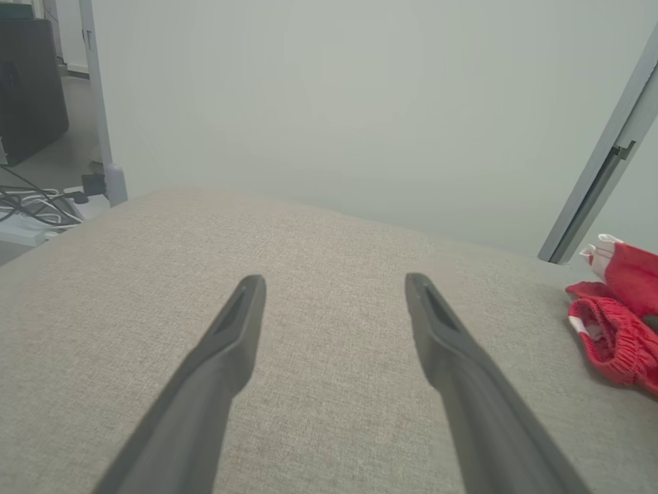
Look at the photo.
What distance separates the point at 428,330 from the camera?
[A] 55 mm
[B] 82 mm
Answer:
[B]
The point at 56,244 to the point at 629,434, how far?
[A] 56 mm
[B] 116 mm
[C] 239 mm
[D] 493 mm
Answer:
[D]
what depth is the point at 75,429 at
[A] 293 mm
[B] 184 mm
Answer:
[B]
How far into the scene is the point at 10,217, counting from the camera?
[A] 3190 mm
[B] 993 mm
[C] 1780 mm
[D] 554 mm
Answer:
[B]
